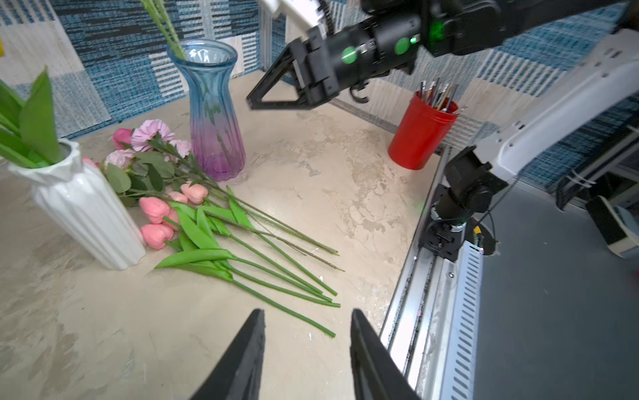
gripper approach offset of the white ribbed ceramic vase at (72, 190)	14.3 cm.
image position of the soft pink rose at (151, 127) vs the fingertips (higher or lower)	Higher.
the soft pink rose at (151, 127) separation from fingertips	45.0 cm.
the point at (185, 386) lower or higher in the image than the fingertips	Lower.
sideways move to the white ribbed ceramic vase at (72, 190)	Left: 24.2 cm.
